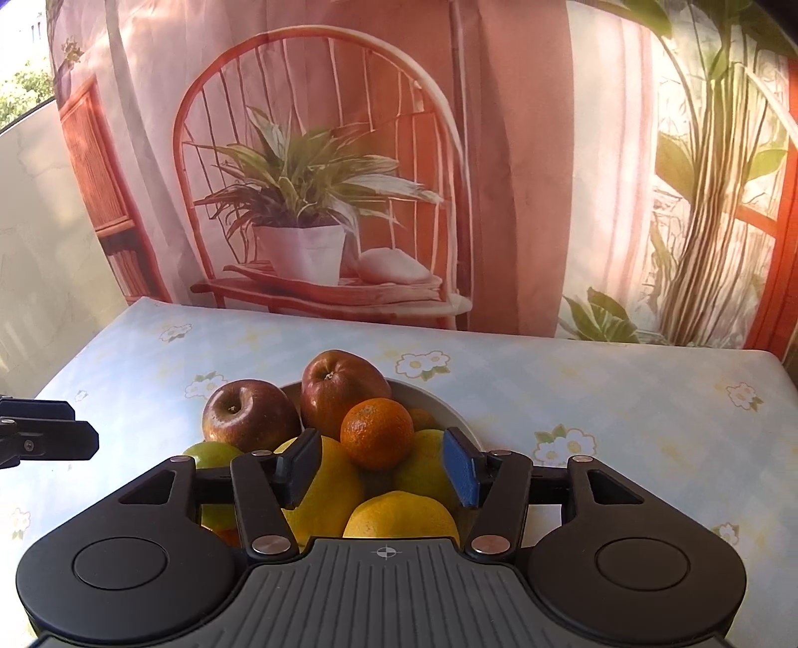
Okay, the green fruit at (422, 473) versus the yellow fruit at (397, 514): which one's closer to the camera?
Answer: the yellow fruit
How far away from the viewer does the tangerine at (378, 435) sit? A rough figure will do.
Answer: around 18cm
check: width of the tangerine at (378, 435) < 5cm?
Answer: yes
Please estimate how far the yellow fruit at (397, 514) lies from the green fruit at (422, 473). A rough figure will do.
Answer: around 4cm
